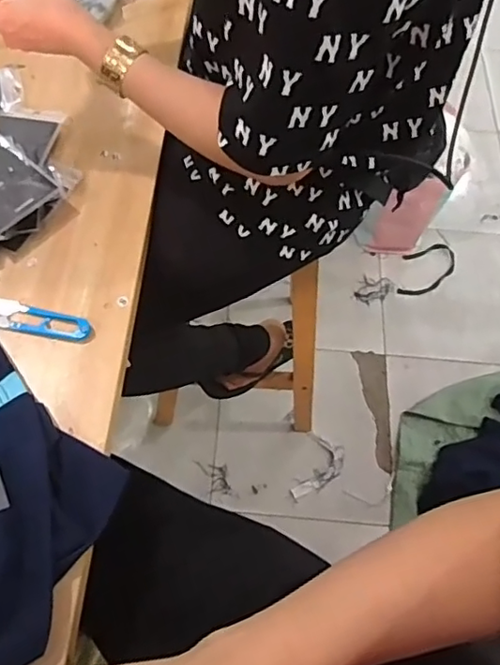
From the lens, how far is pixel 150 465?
1.24 metres

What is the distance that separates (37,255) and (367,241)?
1.12 metres

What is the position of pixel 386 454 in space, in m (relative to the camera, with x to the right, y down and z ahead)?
(0.306, 0.274, 1.310)

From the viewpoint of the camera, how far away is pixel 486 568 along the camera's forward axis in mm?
321

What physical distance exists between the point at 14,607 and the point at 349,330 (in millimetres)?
1131

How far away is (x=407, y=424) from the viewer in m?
1.34

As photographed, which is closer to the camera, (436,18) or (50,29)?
(436,18)

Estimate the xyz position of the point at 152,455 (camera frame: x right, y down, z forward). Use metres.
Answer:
(-0.215, 0.269, 1.251)

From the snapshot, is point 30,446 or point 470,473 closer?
point 30,446

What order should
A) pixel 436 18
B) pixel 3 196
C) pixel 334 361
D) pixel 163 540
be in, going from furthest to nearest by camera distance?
pixel 334 361
pixel 3 196
pixel 163 540
pixel 436 18

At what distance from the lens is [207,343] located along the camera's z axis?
0.89 metres

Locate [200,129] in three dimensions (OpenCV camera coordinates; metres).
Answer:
(-0.047, -0.191, 0.515)

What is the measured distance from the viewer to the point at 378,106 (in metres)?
0.49

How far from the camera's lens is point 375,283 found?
1.51 meters

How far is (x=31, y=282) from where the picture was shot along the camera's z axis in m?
0.57

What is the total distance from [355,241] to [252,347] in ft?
2.32

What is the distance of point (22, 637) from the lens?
0.41m

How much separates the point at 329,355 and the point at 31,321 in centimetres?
95.9

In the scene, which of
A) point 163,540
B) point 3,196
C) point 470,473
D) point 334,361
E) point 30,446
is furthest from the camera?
point 334,361

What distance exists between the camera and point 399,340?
1452 millimetres

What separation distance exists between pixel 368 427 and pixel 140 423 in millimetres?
522

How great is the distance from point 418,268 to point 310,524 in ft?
2.40

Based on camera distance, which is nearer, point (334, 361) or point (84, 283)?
point (84, 283)
